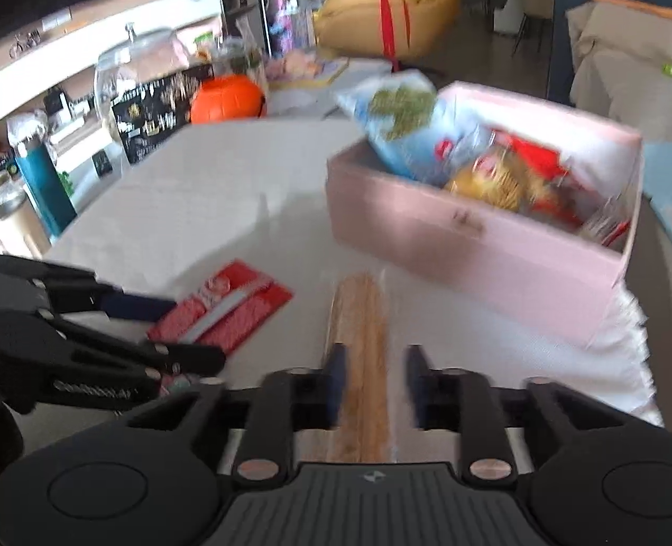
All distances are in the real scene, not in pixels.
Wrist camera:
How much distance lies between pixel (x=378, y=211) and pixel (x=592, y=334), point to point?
About 150 mm.
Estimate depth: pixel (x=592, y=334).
Close to 184 mm.
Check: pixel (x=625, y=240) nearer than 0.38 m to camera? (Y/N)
Y
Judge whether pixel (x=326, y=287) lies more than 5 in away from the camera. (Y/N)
Y
